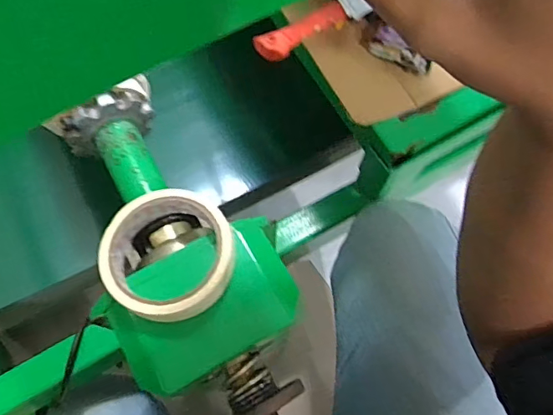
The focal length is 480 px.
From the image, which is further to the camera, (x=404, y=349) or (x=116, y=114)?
(x=404, y=349)

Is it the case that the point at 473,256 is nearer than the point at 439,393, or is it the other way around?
the point at 473,256

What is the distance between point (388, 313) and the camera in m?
0.510

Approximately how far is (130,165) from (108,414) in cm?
33.5

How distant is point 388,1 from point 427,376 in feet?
1.323

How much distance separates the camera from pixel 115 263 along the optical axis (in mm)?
340

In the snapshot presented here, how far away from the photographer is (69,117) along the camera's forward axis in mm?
423

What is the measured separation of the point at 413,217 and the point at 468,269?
0.180m

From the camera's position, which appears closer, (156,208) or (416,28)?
(416,28)

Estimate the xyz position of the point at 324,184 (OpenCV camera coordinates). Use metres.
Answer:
(0.087, -0.042, 0.876)

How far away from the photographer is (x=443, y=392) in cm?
47.5

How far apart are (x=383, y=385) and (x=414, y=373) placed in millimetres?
36

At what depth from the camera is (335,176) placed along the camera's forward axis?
2.795ft

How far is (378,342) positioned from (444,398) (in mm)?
81

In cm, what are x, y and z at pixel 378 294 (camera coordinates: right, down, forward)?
(11.0, 9.3, 51.7)

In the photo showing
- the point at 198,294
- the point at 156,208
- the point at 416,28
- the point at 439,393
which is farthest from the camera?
the point at 439,393

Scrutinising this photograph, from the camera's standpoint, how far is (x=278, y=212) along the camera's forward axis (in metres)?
0.953

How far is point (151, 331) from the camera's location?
33.5 centimetres

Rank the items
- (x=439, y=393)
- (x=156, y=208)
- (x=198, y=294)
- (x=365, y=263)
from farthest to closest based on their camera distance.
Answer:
(x=365, y=263), (x=439, y=393), (x=156, y=208), (x=198, y=294)

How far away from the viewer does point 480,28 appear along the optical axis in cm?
18.3

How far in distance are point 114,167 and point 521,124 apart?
0.333m

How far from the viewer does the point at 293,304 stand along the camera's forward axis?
355 millimetres

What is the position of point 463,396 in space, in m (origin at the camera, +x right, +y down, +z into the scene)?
(0.181, 0.182, 0.466)
